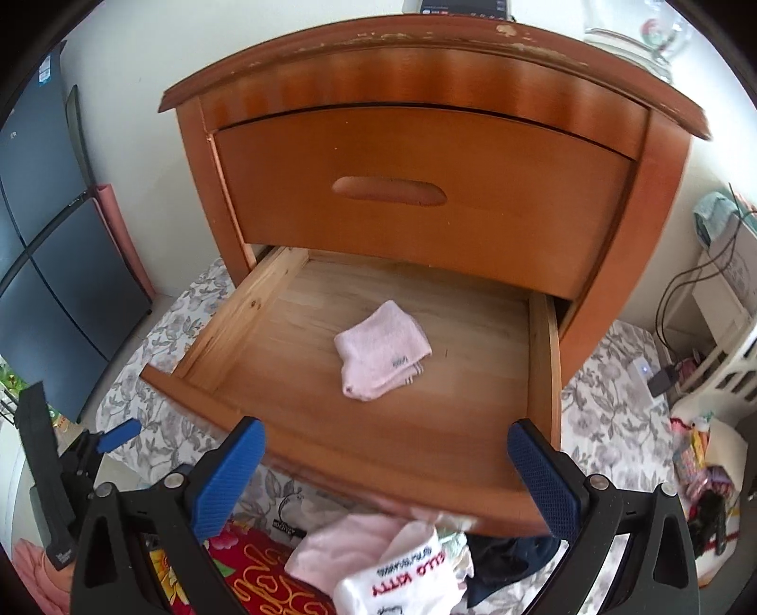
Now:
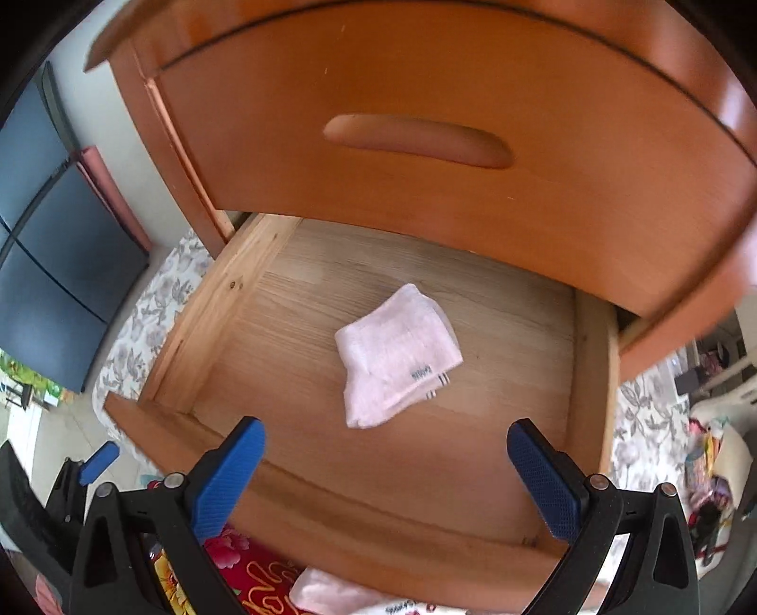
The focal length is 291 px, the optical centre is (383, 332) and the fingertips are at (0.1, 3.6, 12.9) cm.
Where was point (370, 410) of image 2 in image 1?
[362, 389]
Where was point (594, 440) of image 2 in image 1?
[547, 416]
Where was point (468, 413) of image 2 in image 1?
[440, 394]
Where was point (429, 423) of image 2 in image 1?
[409, 402]
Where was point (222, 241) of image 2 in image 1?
[247, 269]
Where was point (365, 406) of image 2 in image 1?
[357, 386]
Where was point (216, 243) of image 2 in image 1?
[242, 271]
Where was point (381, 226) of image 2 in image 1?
[368, 252]
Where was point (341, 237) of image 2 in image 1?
[338, 275]
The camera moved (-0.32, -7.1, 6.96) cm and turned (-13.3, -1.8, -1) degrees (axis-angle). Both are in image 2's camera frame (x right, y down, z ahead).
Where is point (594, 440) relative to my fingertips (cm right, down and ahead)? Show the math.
Match in image 1: (547, 416)
Lens distortion: too large to triangulate
Depth by eye ≈ 16.3 cm
Right of the camera ≈ 15.7 cm
Down from the camera ≈ 8.0 cm
From the fingertips = (right, down, depth) - fingertips = (15.7, 8.0, 16.3) - (0.1, 3.6, 12.9) = (15.6, 4.4, 3.4) cm
If I closed now, would that point be between the fingertips? no
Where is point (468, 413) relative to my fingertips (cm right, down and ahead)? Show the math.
Match in image 1: (440, 394)
Lens distortion: small
Without the rotation = (440, 394) rotated by (13.3, 1.8, 1) degrees = (448, 327)
Parallax in y = 327 - 413 = -86 px
Pixels from centre = 327 - 332 = -5 px
Depth = (focal length * move down - pixels from centre * move ahead) / parallax = (291 * (-7.1) - (-5) * 6.96) / (-86) = (-2066.1 - (-34.8)) / (-86) = -2031.3 / (-86) = 23.6 cm
Right of the camera ≈ 7.3 cm
Down from the camera ≈ 7.0 cm
From the fingertips = (right, down, depth) - fingertips = (7.3, 7.0, 23.6) - (0.1, 3.6, 12.9) = (7.2, 3.4, 10.7) cm
If I closed now, would that point be between the fingertips? no
